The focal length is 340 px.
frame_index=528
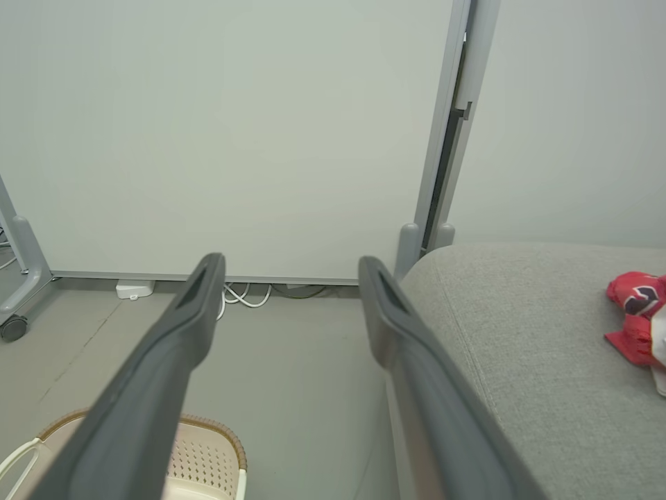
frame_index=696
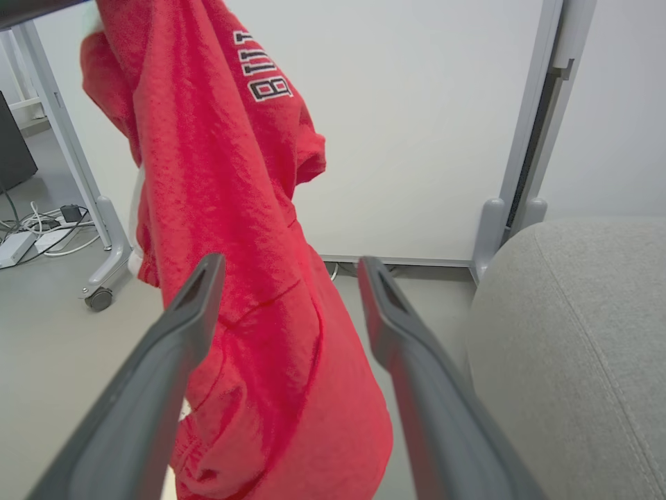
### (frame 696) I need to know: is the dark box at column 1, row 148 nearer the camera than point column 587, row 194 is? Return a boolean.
false

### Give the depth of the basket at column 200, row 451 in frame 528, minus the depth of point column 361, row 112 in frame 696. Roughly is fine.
-20 cm

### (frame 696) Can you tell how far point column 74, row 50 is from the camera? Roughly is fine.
63 cm

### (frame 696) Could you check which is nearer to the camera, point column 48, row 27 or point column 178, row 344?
point column 178, row 344

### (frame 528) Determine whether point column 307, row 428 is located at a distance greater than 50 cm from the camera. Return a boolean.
true

